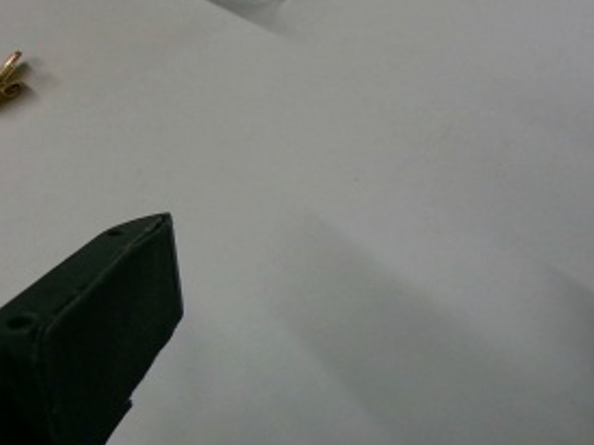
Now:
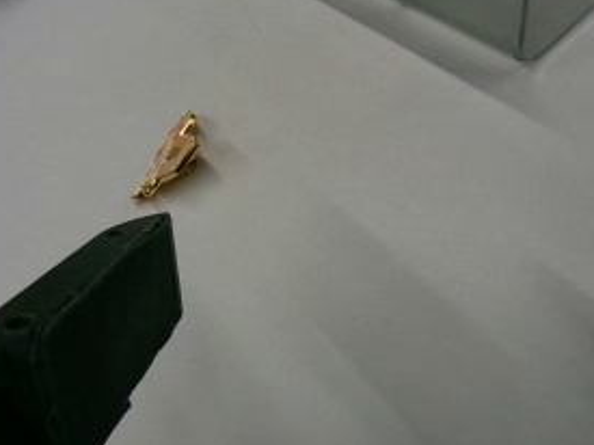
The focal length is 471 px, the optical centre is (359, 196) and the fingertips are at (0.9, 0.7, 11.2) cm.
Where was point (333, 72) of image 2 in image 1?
[140, 16]
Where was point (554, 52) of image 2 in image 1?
out of view
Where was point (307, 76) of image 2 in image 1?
[120, 21]
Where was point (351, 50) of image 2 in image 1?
[156, 0]
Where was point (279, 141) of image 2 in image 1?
[88, 67]
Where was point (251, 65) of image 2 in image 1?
[78, 18]
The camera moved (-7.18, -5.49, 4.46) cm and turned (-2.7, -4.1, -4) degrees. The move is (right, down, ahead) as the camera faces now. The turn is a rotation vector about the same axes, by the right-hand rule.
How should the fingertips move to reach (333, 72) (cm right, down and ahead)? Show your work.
Match in image 1: (140, 16)
Lens distortion: small
With the camera's turn undone = (140, 16) rotated by (2.7, 4.1, 4) degrees = (189, -18)
Shift in x = 189 − 333 = -144 px
Pixels from centre = 189 − 359 = -170 px
Depth = (focal length × move right − pixels from centre × move ahead) ÷ shift = (471 × (-7.18) − (-170) × 4.46) ÷ (-144) = (-3381.78 − (-758.2)) ÷ (-144) = -2623.58 ÷ (-144) = 18.2 cm
Right of the camera = (x − centre x) × depth ÷ focal length = (333 − 359) × 18.2 ÷ 471 = -1.0 cm
Down from the camera = (y − centre y) × depth ÷ focal length = (72 − 196) × 18.2 ÷ 471 = -4.8 cm
Offset = (right, down, depth) − fingertips = (-1.0, -4.8, 18.2) − (0.9, 0.7, 11.2) = (-1.9, -5.5, 7.0) cm
Is that point where the fingertips would close? no
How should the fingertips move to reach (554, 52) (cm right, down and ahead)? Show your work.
Match in image 1: out of view, so can't triangulate
Depth by eye ≈ 16.1 cm
Right of the camera = (x − centre x) × depth ÷ focal length = (554 − 359) × 16.1 ÷ 471 = 6.7 cm
Down from the camera = (y − centre y) × depth ÷ focal length = (52 − 196) × 16.1 ÷ 471 = -4.9 cm
Offset = (right, down, depth) − fingertips = (6.7, -4.9, 16.1) − (0.9, 0.7, 11.2) = (5.8, -5.6, 4.9) cm
Is that point where the fingertips would close? no
